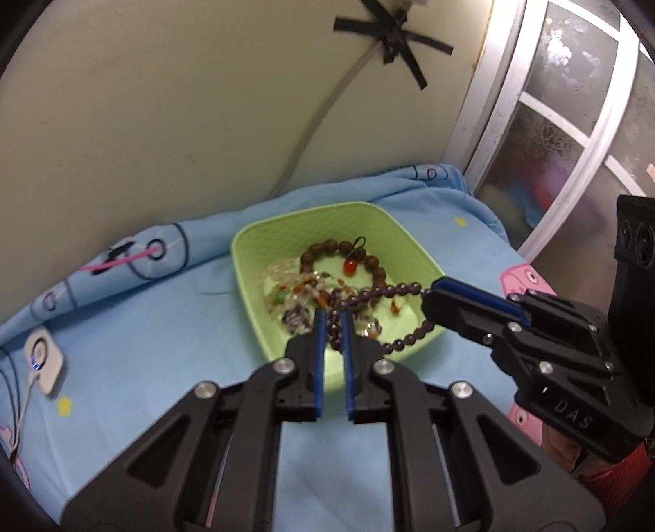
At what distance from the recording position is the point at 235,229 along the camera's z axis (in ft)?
0.826

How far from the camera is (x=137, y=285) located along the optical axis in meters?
0.205

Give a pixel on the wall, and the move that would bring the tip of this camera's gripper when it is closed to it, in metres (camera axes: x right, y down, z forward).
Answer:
(368, 102), offset (0.049, -0.238, 0.148)

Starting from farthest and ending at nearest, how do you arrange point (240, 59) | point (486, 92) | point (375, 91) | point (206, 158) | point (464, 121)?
point (464, 121) > point (486, 92) > point (375, 91) > point (206, 158) > point (240, 59)

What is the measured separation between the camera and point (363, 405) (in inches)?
2.58

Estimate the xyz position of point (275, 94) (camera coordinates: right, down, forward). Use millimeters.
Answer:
(-55, -165, 209)

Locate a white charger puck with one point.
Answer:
(43,362)

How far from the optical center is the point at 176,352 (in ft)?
0.613

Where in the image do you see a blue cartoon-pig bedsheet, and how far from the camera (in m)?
(163, 327), 0.197 m

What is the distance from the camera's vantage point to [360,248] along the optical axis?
28.1 cm

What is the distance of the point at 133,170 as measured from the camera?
0.556ft

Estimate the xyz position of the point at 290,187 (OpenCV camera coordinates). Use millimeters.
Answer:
(-51, -92, 308)

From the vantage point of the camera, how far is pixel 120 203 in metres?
0.179

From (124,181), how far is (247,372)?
21.0 cm

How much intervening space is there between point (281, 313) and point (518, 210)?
53.8 cm

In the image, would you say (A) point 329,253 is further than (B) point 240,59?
Yes

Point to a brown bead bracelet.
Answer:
(348, 255)

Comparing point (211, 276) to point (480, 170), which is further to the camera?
point (480, 170)

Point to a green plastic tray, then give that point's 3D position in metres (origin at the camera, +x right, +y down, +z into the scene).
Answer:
(254,254), at (-0.076, -0.006, 0.245)

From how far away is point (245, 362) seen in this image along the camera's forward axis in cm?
19.8

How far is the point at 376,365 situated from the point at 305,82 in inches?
10.34

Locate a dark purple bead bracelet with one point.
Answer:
[389,291]

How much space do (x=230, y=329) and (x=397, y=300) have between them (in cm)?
17.0
